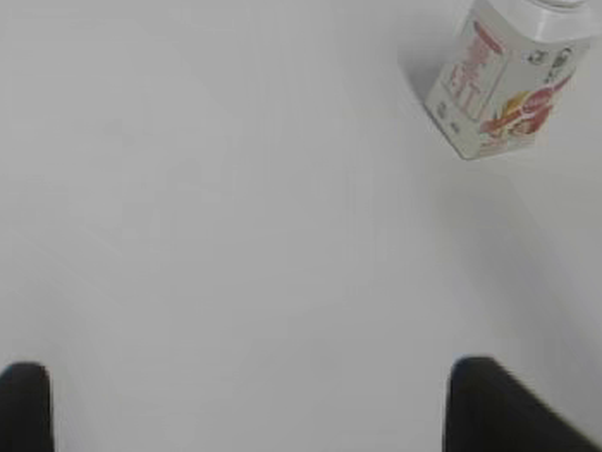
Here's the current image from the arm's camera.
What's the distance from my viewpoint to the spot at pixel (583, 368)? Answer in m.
0.400 m
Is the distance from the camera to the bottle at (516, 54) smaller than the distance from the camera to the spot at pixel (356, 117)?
yes
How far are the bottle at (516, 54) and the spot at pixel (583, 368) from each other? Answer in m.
0.147 m
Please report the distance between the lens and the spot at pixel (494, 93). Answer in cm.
42.7 cm
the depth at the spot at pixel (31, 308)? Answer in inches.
14.3 in
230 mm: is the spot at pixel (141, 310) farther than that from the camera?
yes
